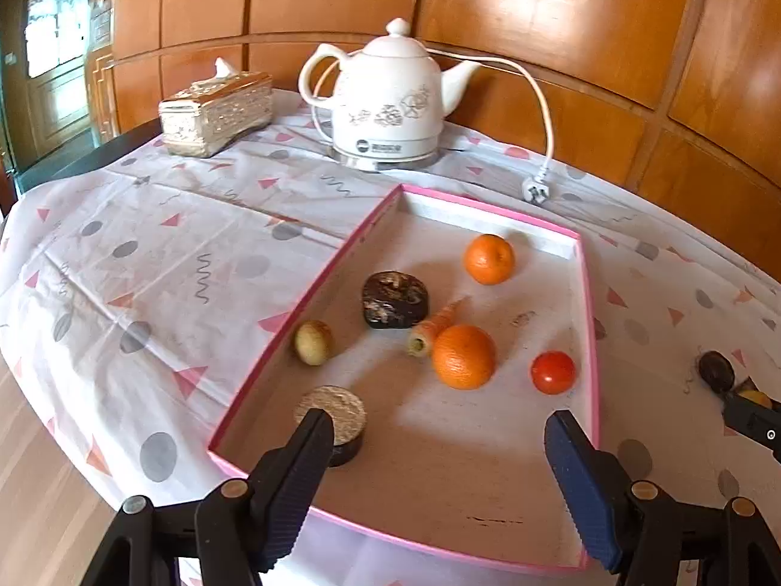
If sunlight bounced off a mirror at the carrot and landed on the tomato located at <553, 370>, which way in the frame would the reflected light travel, left or right?
[A] left
[B] right
[B]
If the small yellowish fruit located at <312, 337> were shoved sideways into the tomato located at <553, 370>, which side of the small yellowish fruit located at <312, 337> would take the hit, right or left, as the camera sees it?
[A] left
[B] right
[B]
To drag a cursor across this photo from the small yellowish fruit located at <312, 337> to the orange located at <463, 357>, which way would you move the mouse, right or left?
[A] right
[B] left
[A]
